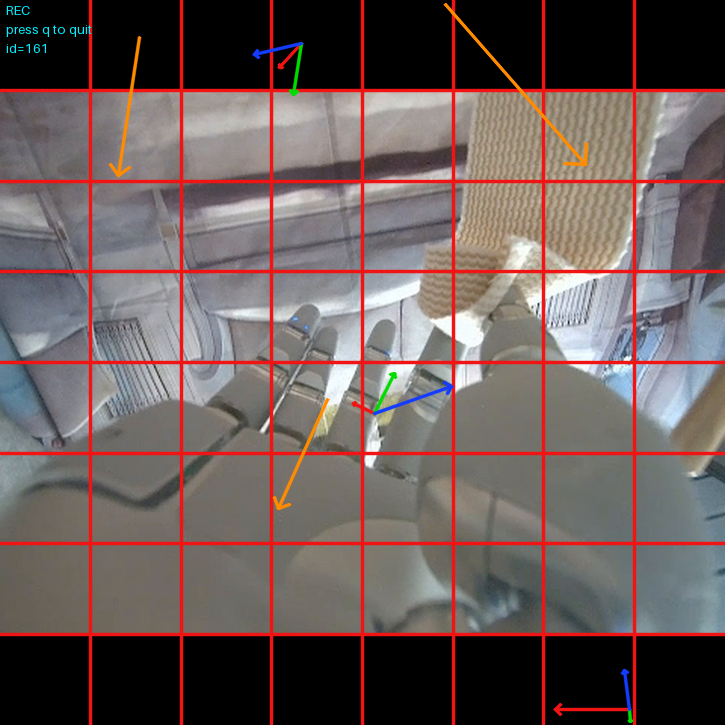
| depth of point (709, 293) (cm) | 84.9 |
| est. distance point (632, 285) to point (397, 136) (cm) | 60.5 |
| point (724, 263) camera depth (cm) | 82.8 |
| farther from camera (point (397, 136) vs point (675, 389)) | point (675, 389) |
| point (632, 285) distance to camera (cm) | 76.4 |
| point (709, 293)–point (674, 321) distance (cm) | 12.5 |
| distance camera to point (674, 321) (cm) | 82.8 |
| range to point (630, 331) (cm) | 81.4 |
